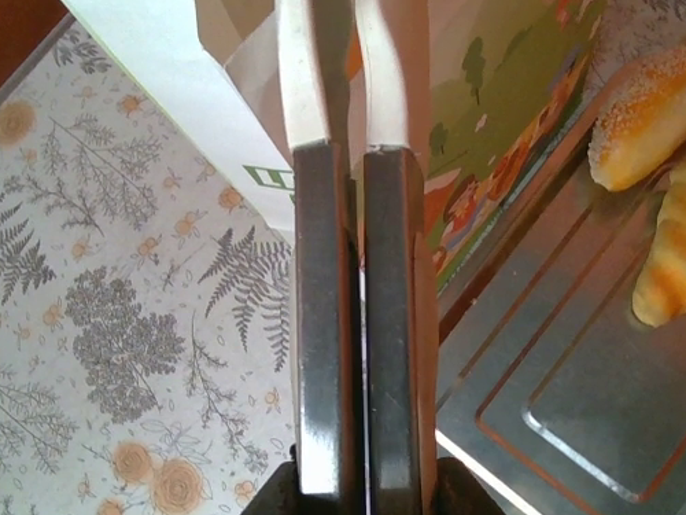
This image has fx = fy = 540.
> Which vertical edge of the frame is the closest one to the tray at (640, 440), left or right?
right
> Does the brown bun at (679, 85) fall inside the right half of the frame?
yes
